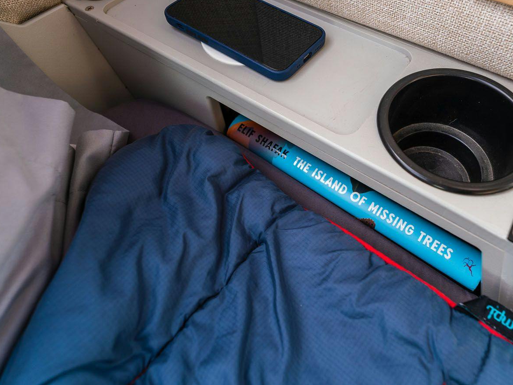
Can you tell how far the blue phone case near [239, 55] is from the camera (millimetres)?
350 mm.
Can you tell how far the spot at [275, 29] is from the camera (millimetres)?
370 mm.
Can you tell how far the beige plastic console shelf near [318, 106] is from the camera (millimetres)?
331 mm.
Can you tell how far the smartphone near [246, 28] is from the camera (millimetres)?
370 mm.
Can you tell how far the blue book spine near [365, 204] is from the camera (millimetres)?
349 mm.
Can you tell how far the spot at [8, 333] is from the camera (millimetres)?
243 mm.
